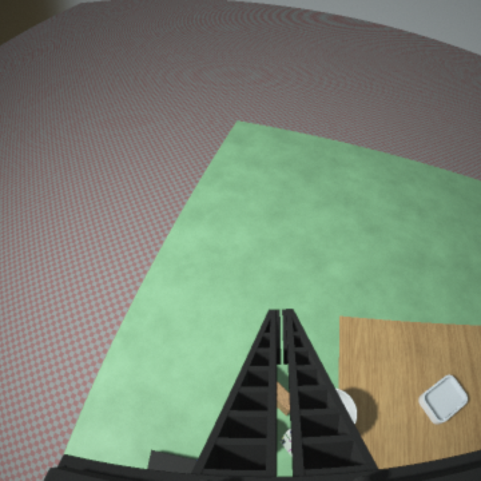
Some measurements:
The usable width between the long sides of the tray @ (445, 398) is 0.051 meters.
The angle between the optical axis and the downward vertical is 39°.
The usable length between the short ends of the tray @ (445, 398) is 0.066 meters.
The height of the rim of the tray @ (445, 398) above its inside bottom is 0.011 meters.
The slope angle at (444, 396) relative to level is 0°.
